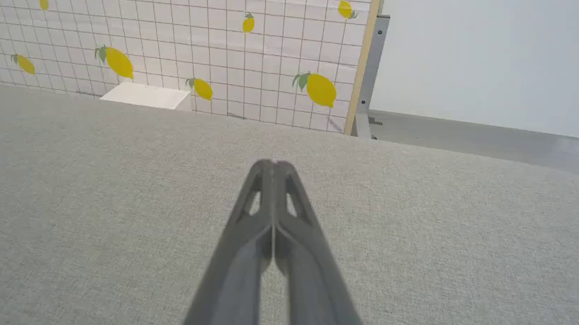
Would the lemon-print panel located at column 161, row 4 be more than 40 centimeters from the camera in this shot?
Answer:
yes
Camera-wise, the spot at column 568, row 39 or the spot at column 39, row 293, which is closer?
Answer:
the spot at column 39, row 293
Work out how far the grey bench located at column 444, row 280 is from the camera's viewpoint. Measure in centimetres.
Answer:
28.3 centimeters
